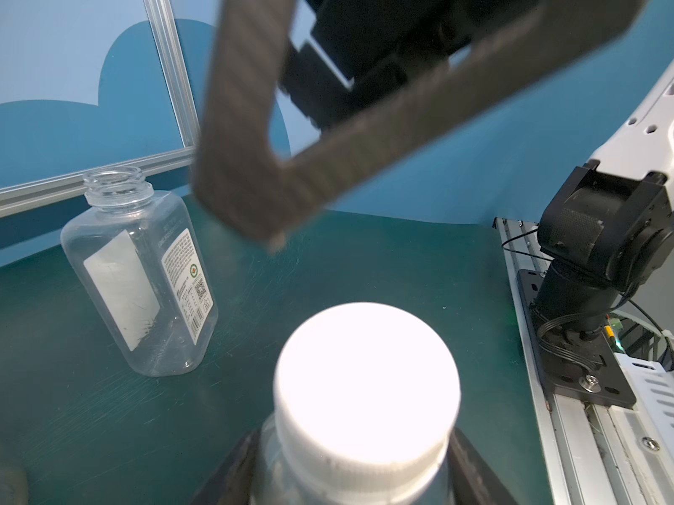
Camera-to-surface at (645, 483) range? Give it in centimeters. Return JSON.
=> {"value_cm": 16.3}
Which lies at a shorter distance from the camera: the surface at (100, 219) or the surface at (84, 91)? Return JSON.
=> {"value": "surface at (100, 219)"}
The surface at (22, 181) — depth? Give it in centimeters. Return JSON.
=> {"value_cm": 46.8}
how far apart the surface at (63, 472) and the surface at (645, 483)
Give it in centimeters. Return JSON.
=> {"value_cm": 39.3}
